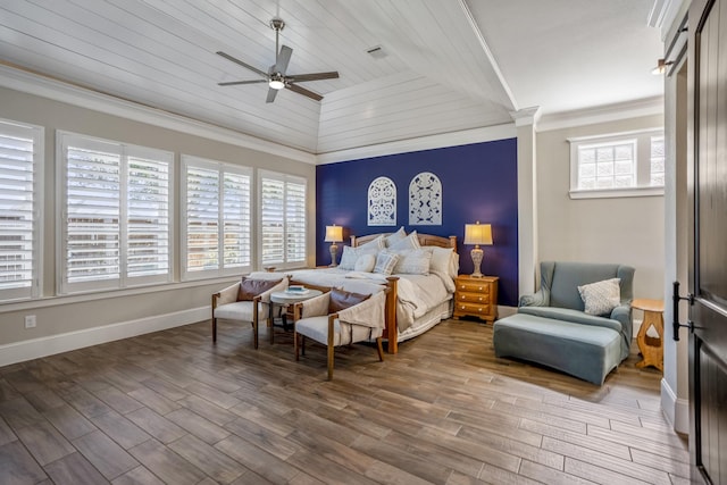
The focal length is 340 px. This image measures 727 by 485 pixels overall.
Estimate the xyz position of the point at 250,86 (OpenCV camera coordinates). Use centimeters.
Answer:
(-164, -225, 495)

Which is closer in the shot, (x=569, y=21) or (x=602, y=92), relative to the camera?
(x=569, y=21)

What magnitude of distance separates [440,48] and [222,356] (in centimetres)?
391

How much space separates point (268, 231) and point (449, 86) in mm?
3814

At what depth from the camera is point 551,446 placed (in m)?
2.12

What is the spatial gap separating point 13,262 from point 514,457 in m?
4.80

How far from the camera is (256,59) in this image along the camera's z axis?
4.45 metres

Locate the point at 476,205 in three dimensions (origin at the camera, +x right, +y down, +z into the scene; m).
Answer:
(1.80, -0.60, 5.44)

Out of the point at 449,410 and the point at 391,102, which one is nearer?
the point at 449,410

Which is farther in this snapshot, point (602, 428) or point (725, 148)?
point (602, 428)

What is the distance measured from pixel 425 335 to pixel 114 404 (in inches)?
128

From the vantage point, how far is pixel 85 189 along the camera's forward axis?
157 inches

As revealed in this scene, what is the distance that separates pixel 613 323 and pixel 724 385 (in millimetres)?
2460

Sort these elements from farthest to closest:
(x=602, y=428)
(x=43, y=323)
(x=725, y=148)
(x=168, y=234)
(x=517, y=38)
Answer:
(x=168, y=234), (x=43, y=323), (x=517, y=38), (x=602, y=428), (x=725, y=148)

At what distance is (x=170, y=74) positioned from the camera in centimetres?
425

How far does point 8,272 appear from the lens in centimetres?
344

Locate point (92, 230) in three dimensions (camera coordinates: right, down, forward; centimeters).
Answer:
(-319, -15, 402)

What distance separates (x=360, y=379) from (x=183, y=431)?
143cm

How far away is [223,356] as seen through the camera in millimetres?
3721

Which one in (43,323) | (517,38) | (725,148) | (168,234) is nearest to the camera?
(725,148)

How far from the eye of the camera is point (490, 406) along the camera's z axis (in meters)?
2.62

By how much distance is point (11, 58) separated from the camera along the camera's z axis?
3385 millimetres

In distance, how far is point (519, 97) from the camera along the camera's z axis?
13.6ft
